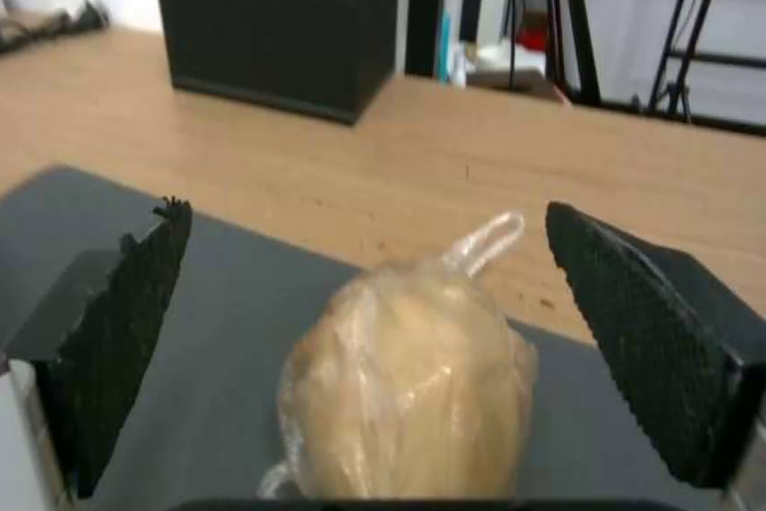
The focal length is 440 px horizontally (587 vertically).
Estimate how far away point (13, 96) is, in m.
0.41
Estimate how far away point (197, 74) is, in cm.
42.2
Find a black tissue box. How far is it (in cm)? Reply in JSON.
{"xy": [275, 20], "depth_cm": 36.9}
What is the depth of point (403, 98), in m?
0.39
